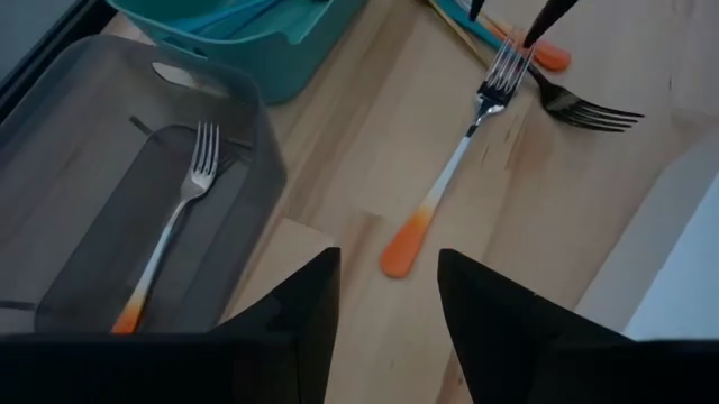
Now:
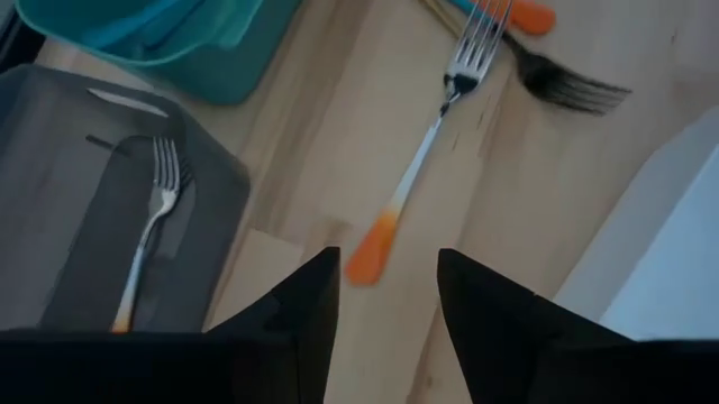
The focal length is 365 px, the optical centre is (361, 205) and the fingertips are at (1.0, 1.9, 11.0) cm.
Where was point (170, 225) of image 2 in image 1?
[199, 209]
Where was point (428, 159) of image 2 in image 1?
[461, 164]
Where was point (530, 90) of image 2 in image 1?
[551, 114]
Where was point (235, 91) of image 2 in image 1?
[285, 88]
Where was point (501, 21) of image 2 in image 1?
[526, 57]
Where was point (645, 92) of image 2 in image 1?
[652, 121]
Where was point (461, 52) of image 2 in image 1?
[491, 78]
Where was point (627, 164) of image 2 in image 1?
[640, 179]
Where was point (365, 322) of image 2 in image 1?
[395, 315]
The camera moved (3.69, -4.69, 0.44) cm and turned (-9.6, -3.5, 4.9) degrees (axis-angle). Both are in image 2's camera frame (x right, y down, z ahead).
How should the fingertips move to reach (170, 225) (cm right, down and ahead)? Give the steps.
Same point in image 1: (199, 209)
Lens distortion: small
Without the rotation = (199, 209) rotated by (9.6, 3.5, -4.9) degrees = (222, 161)
Shift in y = 161 - 225 = -64 px
Pixels from centre = 161 - 205 = -44 px
Depth = (focal length * move down - pixels from centre * move ahead) / shift = (365 * (-4.69) - (-44) * 0.44) / (-64) = (-1711.85 - (-19.36)) / (-64) = -1692.49 / (-64) = 26.4 cm
Right of the camera ~ -14.0 cm
Down from the camera ~ 1.4 cm
Offset = (right, down, depth) - fingertips = (-14.0, 1.4, 26.4) - (1.0, 1.9, 11.0) = (-15.0, -0.5, 15.4) cm
Is that point where the fingertips would close? no
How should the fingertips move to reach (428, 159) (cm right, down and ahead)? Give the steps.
Same point in image 1: (461, 164)
Lens distortion: small
Without the rotation = (461, 164) rotated by (9.6, 3.5, -4.9) degrees = (483, 89)
Shift in y = 89 - 159 = -70 px
Pixels from centre = 89 - 205 = -116 px
Depth = (focal length * move down - pixels from centre * move ahead) / shift = (365 * (-4.69) - (-116) * 0.44) / (-70) = (-1711.85 - (-51.04)) / (-70) = -1660.81 / (-70) = 23.7 cm
Right of the camera = (x - centre x) * depth / focal length = (428 - 361) * 23.7 / 365 = 4.4 cm
Down from the camera = (y - centre y) * depth / focal length = (159 - 205) * 23.7 / 365 = -3.0 cm
Offset = (right, down, depth) - fingertips = (4.4, -3.0, 23.7) - (1.0, 1.9, 11.0) = (3.4, -4.9, 12.7) cm
Is that point where the fingertips would close? no
